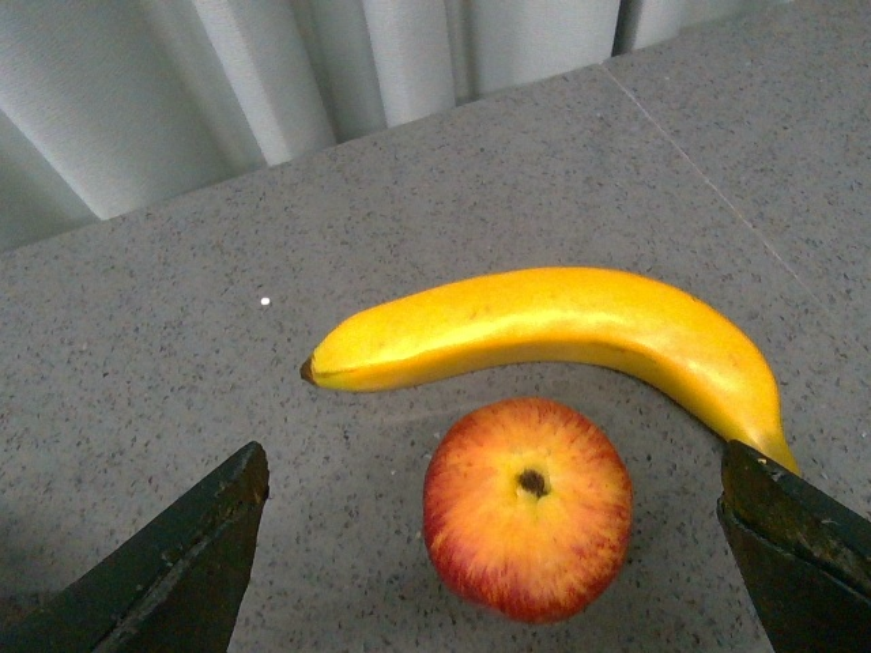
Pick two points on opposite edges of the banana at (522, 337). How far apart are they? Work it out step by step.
True size ≈ 15.6 cm
Edges: (368, 310), (777, 384)
Apparent size = √((777 - 368)² + (384 - 310)²) = 416 px
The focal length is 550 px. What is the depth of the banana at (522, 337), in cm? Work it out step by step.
Depth = focal length · true size / apparent size = 550 · 15.6 / 416 = 20.6 cm
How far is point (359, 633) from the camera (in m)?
0.19
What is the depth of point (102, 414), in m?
0.25
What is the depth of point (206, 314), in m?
0.27
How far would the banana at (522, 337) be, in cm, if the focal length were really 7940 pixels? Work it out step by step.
Depth = focal length · true size / apparent size = 7940 · 15.6 / 416 = 297.8 cm
